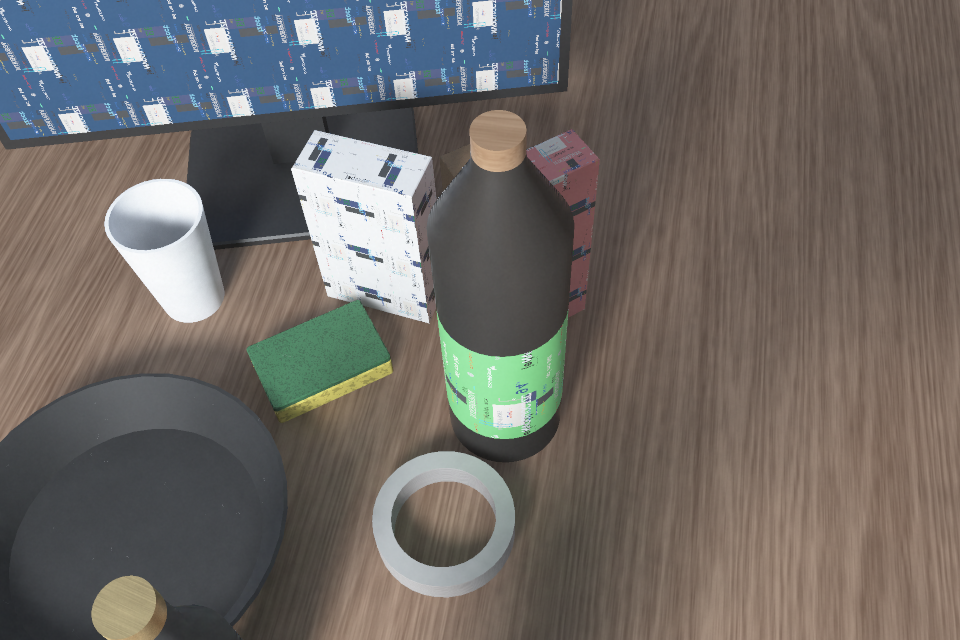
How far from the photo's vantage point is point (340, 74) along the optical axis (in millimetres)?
813

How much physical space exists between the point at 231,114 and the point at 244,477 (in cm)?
32.1

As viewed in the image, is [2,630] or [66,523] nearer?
[2,630]

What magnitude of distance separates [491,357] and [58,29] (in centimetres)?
44.2

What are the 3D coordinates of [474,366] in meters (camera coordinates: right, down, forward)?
(-0.004, 0.030, 0.625)

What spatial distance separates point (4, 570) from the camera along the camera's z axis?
69.3 centimetres

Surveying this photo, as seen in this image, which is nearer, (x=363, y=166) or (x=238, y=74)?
(x=363, y=166)

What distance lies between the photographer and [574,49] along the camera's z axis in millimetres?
996

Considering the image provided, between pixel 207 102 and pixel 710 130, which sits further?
pixel 710 130

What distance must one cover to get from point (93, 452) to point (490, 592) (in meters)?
0.33

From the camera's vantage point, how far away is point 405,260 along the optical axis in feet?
2.44

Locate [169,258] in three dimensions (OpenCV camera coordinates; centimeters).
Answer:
(-23.9, -4.7, 73.3)

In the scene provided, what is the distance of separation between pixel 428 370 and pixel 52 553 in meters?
0.31

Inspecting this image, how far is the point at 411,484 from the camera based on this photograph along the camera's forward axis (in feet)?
2.33

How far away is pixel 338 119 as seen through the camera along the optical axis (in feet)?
3.07

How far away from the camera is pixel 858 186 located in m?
0.88

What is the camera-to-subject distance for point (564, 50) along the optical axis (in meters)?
0.82
